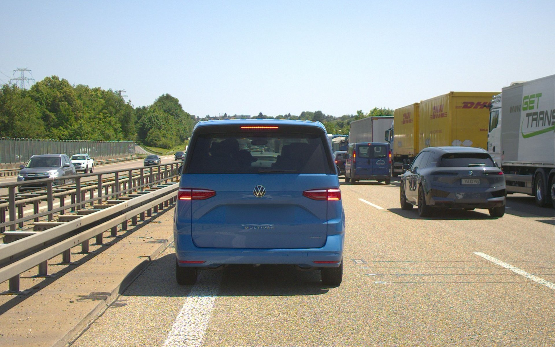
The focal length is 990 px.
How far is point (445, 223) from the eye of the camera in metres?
21.9

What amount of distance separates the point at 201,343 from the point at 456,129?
35.4 metres

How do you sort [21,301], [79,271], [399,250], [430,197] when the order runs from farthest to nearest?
[430,197] > [399,250] > [79,271] > [21,301]

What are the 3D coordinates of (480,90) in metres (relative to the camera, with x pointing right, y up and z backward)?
(8.67, 3.32, -41.89)

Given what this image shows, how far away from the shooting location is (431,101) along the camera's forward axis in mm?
48746

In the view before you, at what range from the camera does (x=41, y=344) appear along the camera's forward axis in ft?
24.5

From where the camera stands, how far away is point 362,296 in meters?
10.6

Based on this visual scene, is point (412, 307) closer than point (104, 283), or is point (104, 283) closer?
point (412, 307)

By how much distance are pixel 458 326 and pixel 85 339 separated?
3288 mm

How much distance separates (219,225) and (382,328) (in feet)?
7.95

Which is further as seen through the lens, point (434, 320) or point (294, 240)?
point (294, 240)

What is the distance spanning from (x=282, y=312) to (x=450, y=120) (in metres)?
34.8

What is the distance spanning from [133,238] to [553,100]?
1510 cm

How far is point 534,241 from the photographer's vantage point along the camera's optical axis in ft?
57.6

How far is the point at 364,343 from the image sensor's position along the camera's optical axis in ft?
26.3

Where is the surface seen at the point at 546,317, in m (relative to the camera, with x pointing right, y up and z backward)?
(2.53, -1.37, -9.26)

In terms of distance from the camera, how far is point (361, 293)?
35.4ft

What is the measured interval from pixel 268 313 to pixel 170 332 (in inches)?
50.3

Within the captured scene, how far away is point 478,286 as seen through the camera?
11.4 metres

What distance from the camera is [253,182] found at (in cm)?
1037

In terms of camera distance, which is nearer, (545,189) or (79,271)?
(79,271)

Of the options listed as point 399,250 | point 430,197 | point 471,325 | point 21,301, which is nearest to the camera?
point 471,325

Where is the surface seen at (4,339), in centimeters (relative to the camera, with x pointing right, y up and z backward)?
(-209, -129, -762)
